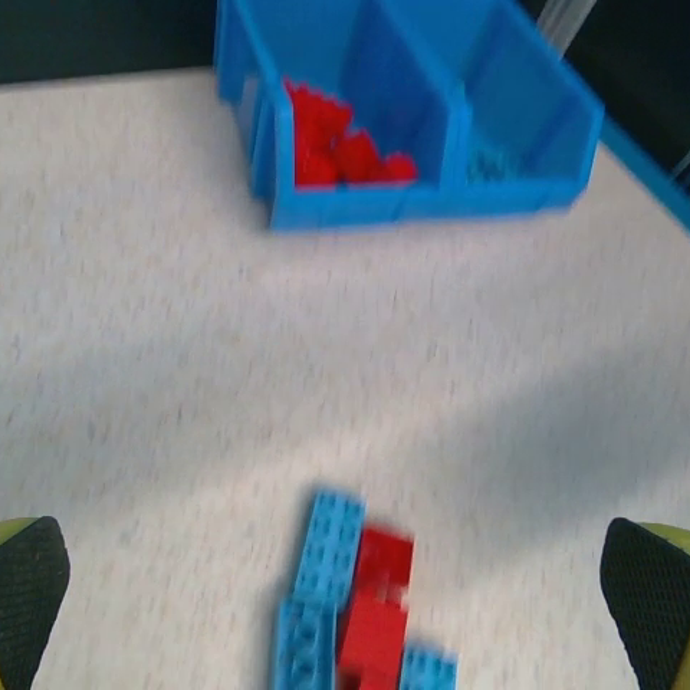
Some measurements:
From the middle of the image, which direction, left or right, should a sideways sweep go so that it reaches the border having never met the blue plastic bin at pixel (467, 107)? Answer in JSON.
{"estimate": "left"}
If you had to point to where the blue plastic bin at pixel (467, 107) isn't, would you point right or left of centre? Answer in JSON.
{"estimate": "left"}
